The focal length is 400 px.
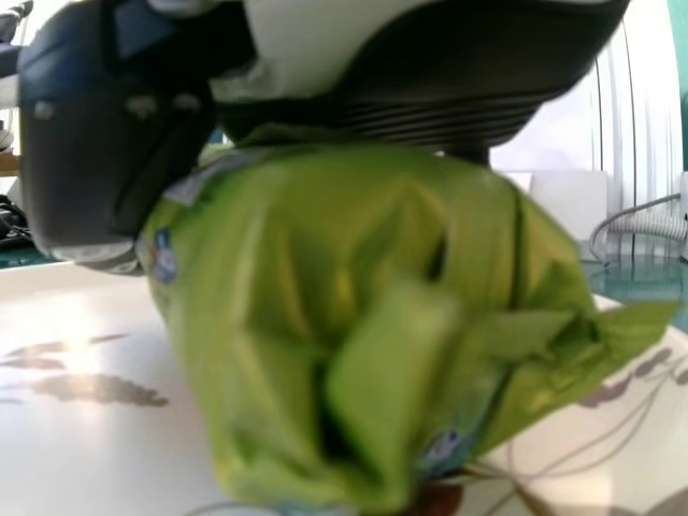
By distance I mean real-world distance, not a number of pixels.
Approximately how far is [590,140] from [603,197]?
0.090 metres

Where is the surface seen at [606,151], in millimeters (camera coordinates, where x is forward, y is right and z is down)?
(415, 278, -125)

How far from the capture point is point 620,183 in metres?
0.410

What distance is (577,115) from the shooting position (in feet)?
1.407

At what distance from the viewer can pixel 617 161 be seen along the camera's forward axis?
41.0cm

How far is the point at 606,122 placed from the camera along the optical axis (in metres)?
0.412

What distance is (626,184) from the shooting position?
1.334 ft

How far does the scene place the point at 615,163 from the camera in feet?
1.349

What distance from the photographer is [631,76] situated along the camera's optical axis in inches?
15.25

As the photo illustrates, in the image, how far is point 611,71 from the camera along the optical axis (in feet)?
1.311

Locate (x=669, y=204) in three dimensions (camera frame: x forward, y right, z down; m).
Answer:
(0.374, 0.334, -0.059)

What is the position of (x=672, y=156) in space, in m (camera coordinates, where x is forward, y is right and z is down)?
(0.374, 0.345, -0.116)

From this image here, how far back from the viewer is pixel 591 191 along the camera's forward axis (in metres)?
0.388
